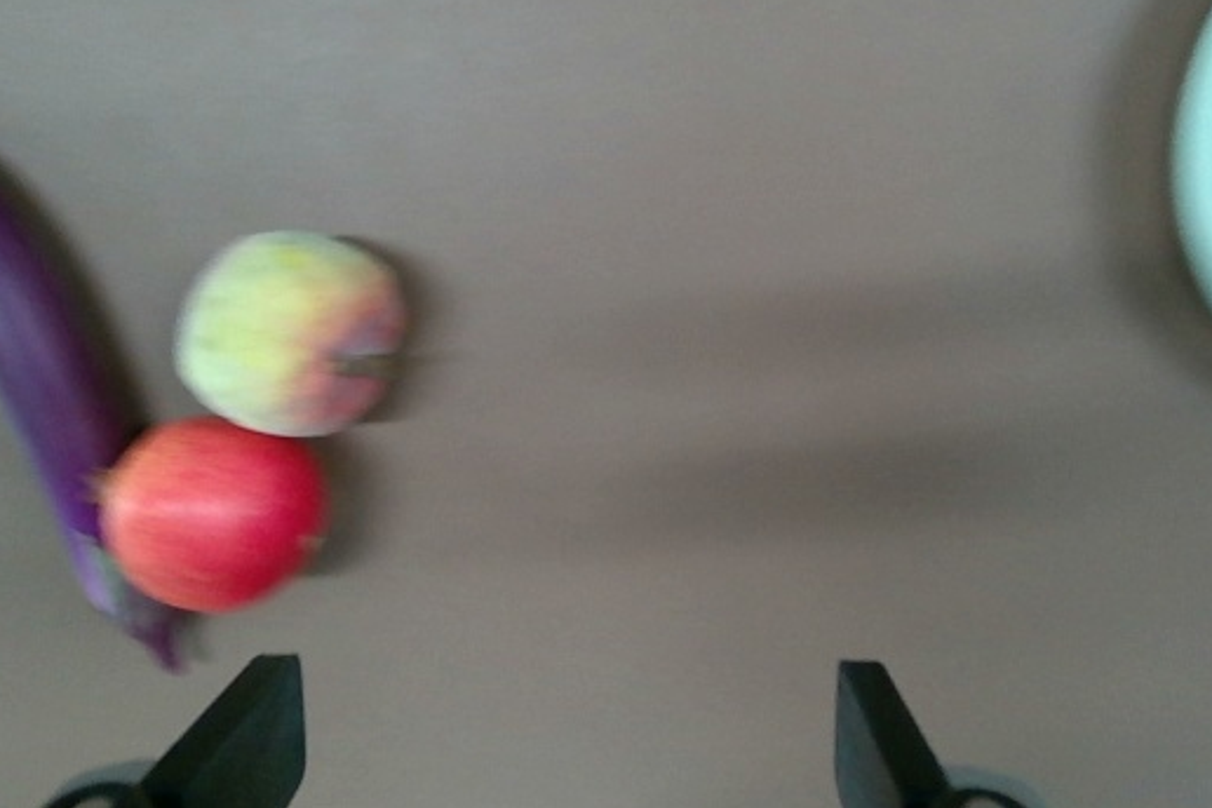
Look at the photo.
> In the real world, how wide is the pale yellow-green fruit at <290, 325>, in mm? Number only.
80
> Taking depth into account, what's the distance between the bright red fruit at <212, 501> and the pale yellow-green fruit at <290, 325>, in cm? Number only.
8.4
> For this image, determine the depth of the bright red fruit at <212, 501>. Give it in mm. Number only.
346
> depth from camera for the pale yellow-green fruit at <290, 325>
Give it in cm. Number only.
31.6
